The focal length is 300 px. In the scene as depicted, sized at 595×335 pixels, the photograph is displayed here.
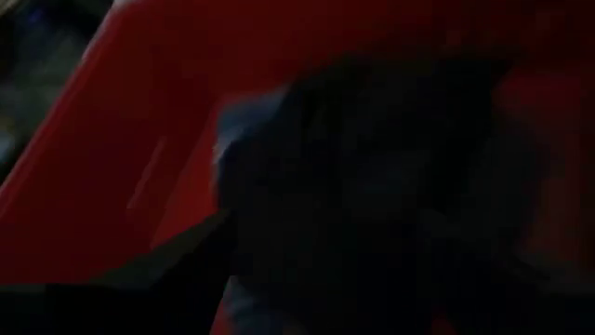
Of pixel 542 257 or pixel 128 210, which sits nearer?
pixel 542 257

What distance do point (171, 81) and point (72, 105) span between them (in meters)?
0.139

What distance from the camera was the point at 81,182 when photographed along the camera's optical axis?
0.396 m

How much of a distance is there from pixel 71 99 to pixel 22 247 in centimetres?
18.8

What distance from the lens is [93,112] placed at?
40.0 cm

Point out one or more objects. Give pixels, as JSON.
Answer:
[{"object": "black garment", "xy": [372, 187]}]

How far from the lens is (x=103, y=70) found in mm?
405

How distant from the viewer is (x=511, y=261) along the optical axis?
0.065 metres

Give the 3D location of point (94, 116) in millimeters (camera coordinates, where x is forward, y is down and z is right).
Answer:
(401, -70, -277)

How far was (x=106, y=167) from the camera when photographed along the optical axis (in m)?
0.418

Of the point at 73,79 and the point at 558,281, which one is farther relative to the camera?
the point at 73,79

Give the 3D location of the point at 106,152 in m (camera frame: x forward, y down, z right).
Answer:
(0.417, -0.023, -0.271)

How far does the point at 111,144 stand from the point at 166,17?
19.2cm

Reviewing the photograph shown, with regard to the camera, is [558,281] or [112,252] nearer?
[558,281]

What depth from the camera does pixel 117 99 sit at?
420mm

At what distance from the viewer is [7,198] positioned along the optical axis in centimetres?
34.1

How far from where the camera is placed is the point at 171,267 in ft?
0.209

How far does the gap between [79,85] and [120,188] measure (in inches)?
5.82
